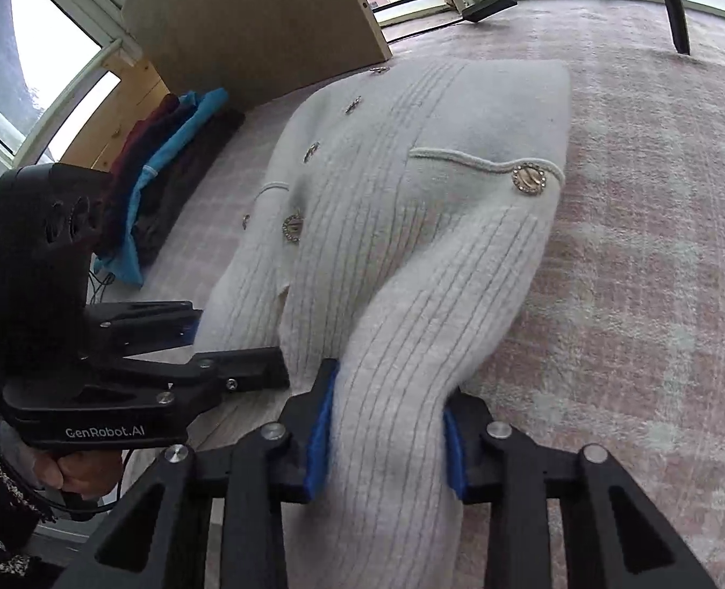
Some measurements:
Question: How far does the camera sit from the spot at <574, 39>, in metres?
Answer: It's 0.171 m away.

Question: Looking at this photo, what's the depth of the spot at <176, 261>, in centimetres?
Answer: Depth: 34.5 cm.

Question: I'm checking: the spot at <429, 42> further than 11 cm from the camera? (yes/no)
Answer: yes

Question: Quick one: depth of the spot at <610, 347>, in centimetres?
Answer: 9.7 cm from the camera.

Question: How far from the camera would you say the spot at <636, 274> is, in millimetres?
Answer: It's roughly 100 mm from the lens.

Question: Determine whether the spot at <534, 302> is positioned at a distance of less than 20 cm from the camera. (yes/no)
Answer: yes

